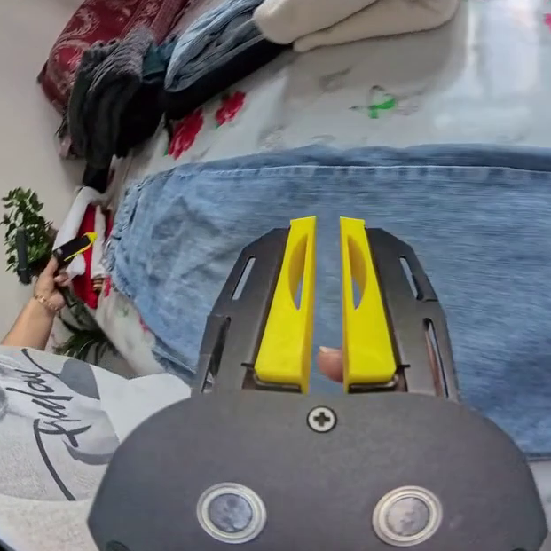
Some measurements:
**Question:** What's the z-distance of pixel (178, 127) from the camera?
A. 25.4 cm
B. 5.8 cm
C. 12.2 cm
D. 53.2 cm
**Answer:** D.

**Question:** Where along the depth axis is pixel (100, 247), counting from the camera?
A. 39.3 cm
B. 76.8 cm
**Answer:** B.

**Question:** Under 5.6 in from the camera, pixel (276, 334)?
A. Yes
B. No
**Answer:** A.

